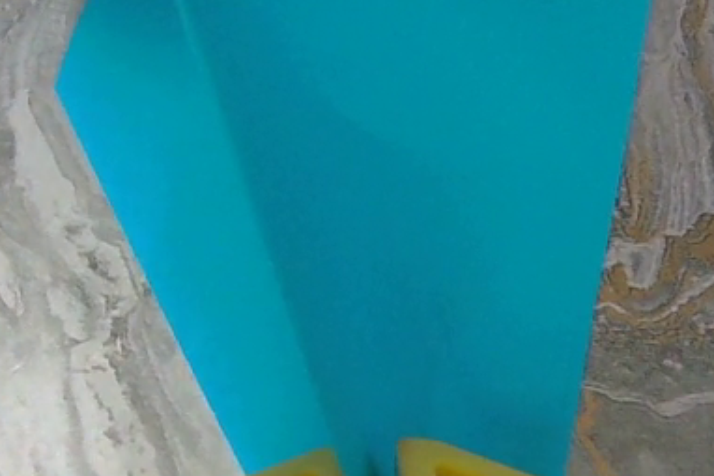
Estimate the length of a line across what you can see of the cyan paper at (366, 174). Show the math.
Actual size ≈ 9.3 cm
Opposite edges: (71, 124), (611, 216)
Size in pixels = √((611 - 71)² + (216 - 124)²) = 548 px
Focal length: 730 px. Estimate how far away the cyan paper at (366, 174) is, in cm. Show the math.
Depth = focal length · actual size / size in pixels = 730 · 9.3 / 548 = 12.4 cm
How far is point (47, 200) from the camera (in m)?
0.12
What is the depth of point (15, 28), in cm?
13.5
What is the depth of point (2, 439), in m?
0.11
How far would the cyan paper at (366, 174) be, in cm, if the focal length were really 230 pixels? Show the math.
Depth = focal length · actual size / size in pixels = 230 · 9.3 / 548 = 3.9 cm
